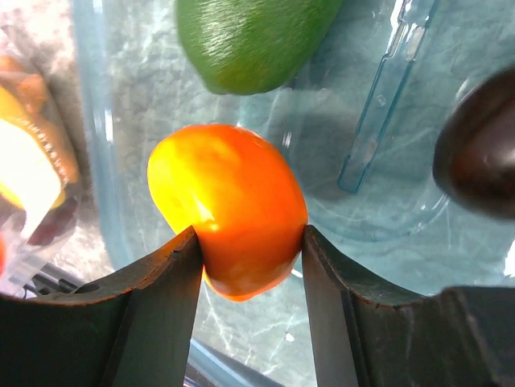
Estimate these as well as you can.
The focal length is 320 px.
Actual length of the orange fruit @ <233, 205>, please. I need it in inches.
3.1 in
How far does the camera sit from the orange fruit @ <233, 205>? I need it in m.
0.118 m
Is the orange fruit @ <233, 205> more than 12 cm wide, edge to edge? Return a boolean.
false
